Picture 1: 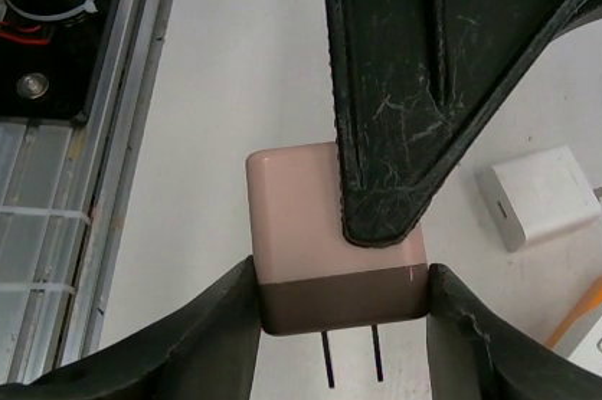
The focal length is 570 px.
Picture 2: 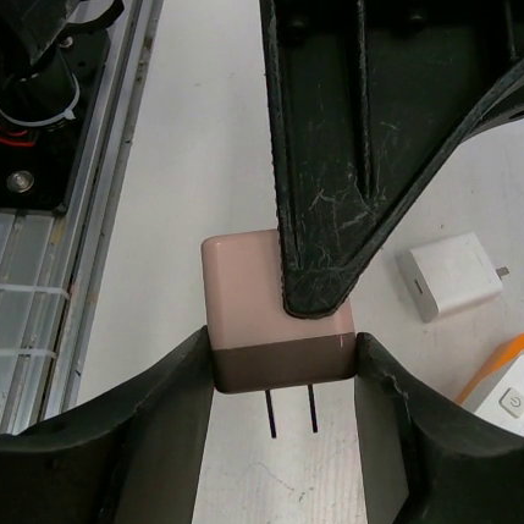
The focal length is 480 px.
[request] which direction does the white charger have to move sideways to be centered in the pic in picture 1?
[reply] left
